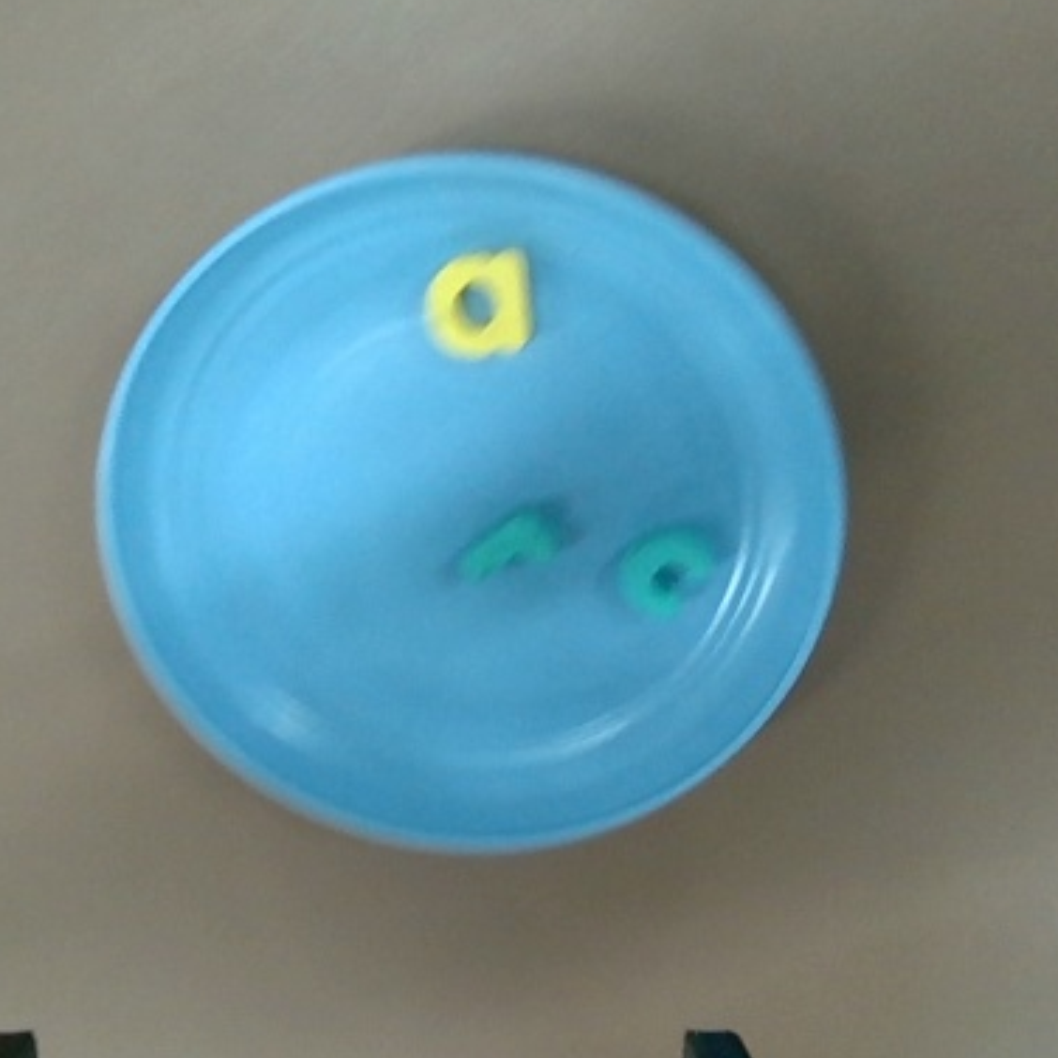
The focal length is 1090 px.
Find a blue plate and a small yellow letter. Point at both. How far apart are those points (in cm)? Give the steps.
Blue plate: pixel (471, 603), depth ≈ 31.8 cm
Small yellow letter: pixel (476, 299), depth ≈ 27.8 cm
Offset across the image ≈ 7.6 cm
Depth offset = 31.8 - 27.8 = 4.0 cm
Distance = √(offset across the image² + depth offset²) = √(7.6² + 4.0²) = 8.6 cm
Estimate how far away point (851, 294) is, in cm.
27.4
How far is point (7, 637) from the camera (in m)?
0.34
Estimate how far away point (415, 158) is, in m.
0.24
